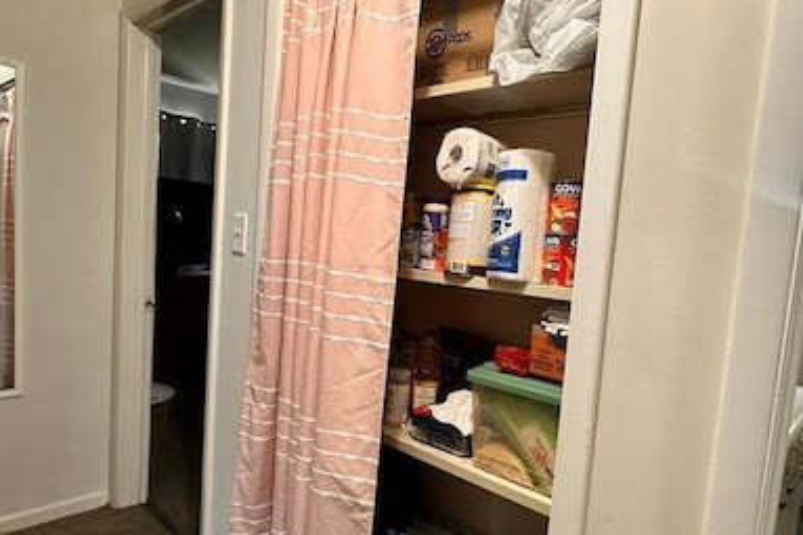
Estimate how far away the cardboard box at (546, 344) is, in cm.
97.7
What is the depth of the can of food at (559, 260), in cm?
96.6
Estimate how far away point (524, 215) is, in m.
0.980
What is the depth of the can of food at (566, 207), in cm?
97.3
